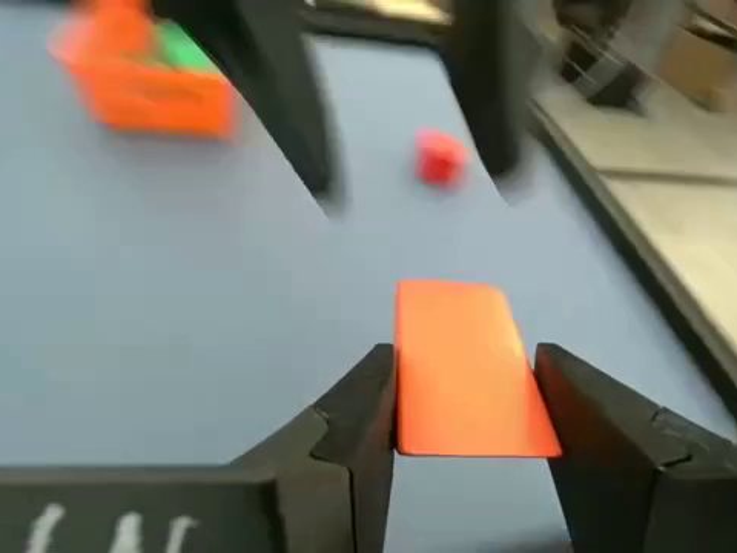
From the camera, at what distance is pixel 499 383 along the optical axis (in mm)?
95

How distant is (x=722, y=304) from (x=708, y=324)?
159.4 cm

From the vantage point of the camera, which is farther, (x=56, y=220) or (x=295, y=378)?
(x=56, y=220)

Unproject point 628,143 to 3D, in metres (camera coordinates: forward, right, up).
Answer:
(2.225, 1.229, 0.628)

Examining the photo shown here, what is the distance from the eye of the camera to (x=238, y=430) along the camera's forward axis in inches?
9.50

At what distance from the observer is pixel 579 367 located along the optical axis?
0.283 ft

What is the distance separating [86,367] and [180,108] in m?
0.208

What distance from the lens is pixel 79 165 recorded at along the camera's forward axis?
0.361 metres

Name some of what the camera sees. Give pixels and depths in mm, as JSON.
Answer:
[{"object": "pink block", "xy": [461, 366], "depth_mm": 99}]

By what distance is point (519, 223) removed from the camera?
0.387 metres

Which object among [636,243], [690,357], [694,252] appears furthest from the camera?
[694,252]

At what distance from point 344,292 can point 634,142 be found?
2.415 m

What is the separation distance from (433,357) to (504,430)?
21mm

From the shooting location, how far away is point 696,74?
2.662 meters

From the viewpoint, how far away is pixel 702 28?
2640 mm

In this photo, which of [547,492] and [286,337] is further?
[286,337]

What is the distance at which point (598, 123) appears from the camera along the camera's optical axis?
233.0 centimetres

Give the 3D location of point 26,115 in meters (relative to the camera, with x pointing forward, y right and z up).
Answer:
(0.392, -0.252, 0.119)
